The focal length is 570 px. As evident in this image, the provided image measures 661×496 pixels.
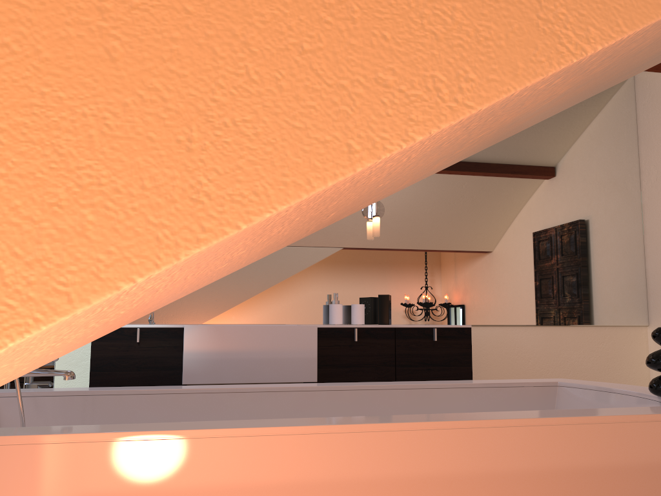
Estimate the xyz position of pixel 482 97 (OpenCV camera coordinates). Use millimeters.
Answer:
(94, -107, 354)

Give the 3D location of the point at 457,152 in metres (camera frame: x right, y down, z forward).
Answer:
(0.13, -0.13, 0.61)

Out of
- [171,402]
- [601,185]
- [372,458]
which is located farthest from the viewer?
[601,185]

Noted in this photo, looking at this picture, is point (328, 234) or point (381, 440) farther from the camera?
point (328, 234)

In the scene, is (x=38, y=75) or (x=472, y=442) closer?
(x=38, y=75)

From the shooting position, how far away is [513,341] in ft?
11.2

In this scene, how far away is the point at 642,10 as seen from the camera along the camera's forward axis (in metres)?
0.39

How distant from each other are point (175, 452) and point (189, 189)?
958mm

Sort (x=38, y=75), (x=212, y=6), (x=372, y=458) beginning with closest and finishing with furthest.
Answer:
(x=38, y=75) → (x=212, y=6) → (x=372, y=458)

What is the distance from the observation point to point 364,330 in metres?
2.86

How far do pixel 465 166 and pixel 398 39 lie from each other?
3.25 metres

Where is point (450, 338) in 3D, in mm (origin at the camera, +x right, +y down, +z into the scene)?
(620, 346, 2945)

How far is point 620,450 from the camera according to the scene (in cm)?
133

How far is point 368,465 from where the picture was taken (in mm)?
1220

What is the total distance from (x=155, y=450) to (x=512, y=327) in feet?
8.85

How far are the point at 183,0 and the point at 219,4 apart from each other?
20 mm

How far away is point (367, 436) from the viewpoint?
1221 mm

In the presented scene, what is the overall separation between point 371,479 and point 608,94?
344 cm

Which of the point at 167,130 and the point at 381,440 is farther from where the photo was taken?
the point at 381,440

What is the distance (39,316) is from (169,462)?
942 mm

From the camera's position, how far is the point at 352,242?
3.27m

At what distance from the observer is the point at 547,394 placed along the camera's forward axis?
6.74ft

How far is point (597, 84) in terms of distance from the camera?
740mm
